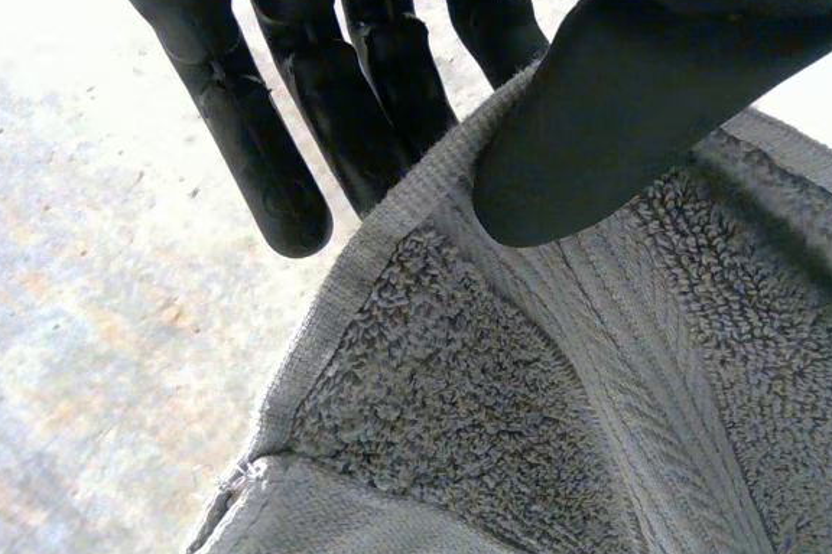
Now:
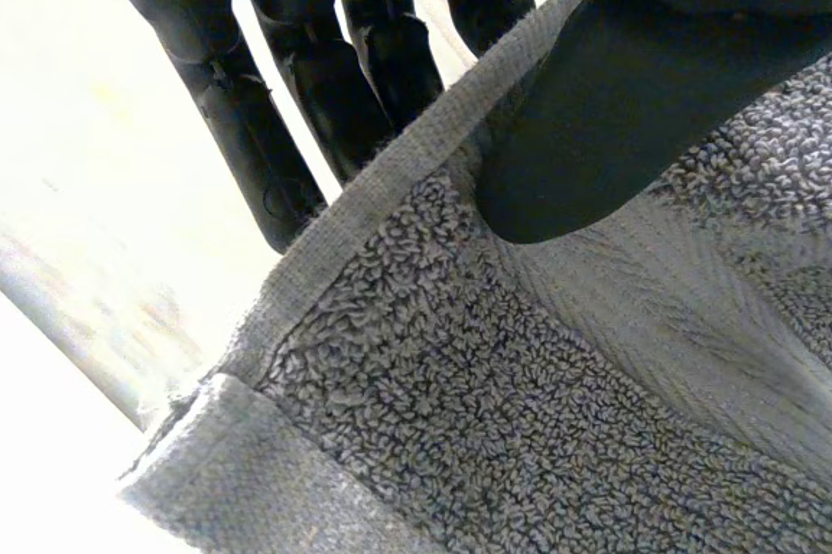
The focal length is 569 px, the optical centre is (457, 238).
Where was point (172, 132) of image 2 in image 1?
[35, 291]
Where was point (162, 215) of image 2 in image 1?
[29, 380]
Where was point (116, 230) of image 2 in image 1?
out of view
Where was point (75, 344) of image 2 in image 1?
out of view
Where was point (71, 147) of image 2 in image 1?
out of view
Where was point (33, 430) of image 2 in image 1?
out of view
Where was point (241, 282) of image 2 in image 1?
[125, 436]
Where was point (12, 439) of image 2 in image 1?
out of view
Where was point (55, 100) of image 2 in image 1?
out of view
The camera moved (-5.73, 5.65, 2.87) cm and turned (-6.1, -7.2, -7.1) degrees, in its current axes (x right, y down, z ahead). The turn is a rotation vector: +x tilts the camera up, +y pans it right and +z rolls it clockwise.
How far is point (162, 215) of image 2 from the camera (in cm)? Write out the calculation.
In image 1: (29, 380)
Lens distortion: small
With the camera's turn undone = (29, 380) rotated by (6.1, 7.2, 7.1) degrees = (128, 264)
Parallax in y = 264 - 215 = 49 px
Pixels from centre = 264 - 238 = 26 px
Depth = (focal length · move down - pixels from centre · move ahead) / parallax = (569 · 5.65 - 26 · 2.87) / 49 = (3214.85 - 74.62) / 49 = 3140.23 / 49 = 64.1 cm
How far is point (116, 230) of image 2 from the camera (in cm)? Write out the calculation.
In image 1: out of view, so can't triangulate
Depth ≈ 62.1 cm
